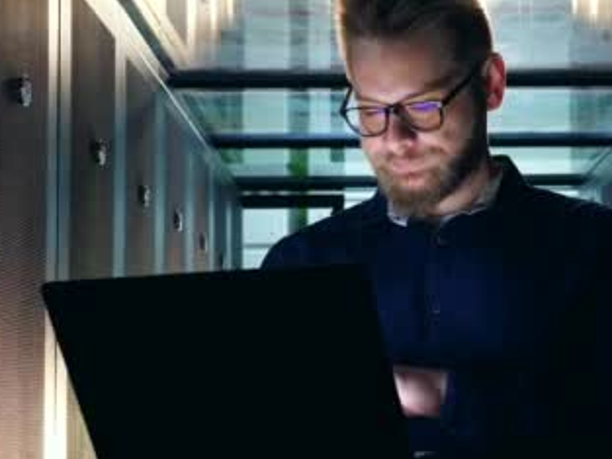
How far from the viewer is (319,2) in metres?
5.48

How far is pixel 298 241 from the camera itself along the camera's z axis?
6.82ft

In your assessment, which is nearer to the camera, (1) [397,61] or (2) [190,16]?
(1) [397,61]

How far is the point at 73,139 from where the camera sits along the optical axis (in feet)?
14.9

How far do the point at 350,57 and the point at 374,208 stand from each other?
25cm

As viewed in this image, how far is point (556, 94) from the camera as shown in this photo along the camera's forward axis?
7.18 m

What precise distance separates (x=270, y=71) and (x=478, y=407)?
4988 millimetres

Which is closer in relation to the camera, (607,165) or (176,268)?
(176,268)

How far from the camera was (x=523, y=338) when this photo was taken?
1862 millimetres

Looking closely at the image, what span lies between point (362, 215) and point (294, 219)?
8.77 meters

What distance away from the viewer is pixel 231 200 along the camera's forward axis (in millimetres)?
10375

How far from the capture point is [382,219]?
6.72 feet

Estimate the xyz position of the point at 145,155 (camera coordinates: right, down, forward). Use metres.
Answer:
(-0.75, -0.35, 6.33)

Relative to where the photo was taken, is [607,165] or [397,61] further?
[607,165]

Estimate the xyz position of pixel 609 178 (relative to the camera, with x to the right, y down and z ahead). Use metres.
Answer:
(2.12, -0.36, 9.29)

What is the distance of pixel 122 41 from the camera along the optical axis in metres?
5.58

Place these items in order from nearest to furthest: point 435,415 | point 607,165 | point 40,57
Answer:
point 435,415
point 40,57
point 607,165

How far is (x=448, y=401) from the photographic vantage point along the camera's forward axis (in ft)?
5.72

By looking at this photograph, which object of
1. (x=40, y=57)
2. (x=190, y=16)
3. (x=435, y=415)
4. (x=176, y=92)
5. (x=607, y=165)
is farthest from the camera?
(x=607, y=165)

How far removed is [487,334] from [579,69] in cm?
486

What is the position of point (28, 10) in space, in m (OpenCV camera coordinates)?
(-0.80, -0.64, 3.95)

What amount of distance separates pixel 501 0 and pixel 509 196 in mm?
3742

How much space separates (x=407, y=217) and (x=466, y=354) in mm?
239
